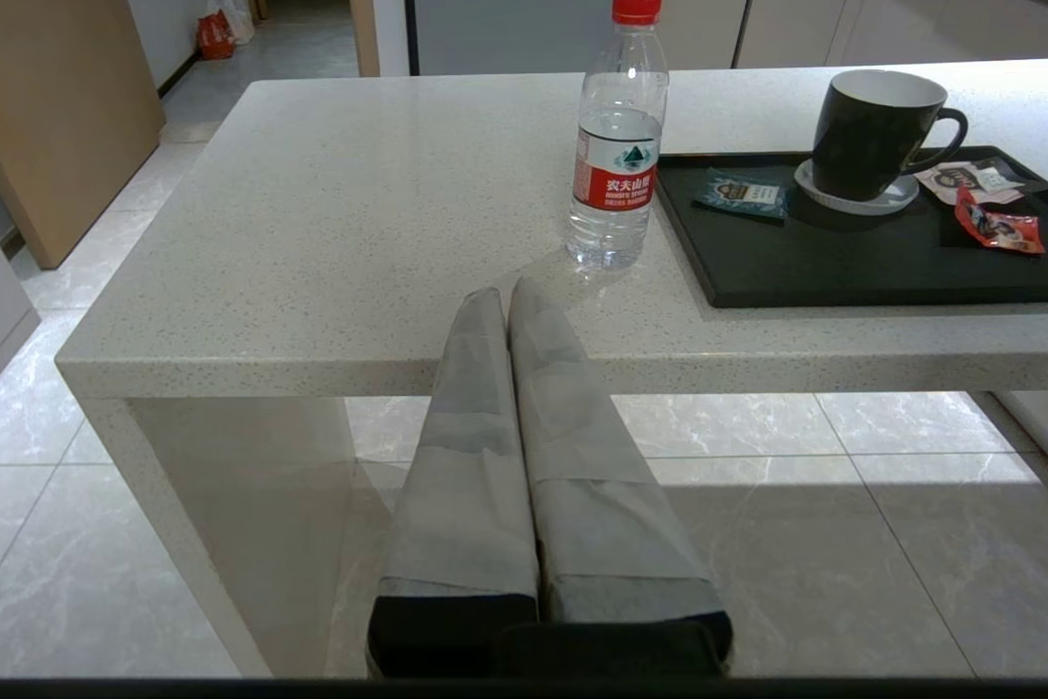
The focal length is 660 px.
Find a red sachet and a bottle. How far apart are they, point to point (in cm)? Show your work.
Red sachet: pixel (1003, 231), depth ~ 56.4 cm
Bottle: pixel (625, 83), depth ~ 45.5 cm
Difference across the image ~ 36.6 cm
Depth difference = 56.4 - 45.5 = 10.9 cm
Total distance = sqrt(difference across the image**2 + depth difference**2) = sqrt(36.6**2 + 10.9**2) = 38.2 cm
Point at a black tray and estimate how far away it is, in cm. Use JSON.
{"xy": [833, 259], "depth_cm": 55.3}
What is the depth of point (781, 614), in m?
1.21
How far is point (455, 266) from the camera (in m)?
0.56
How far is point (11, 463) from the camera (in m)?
1.52
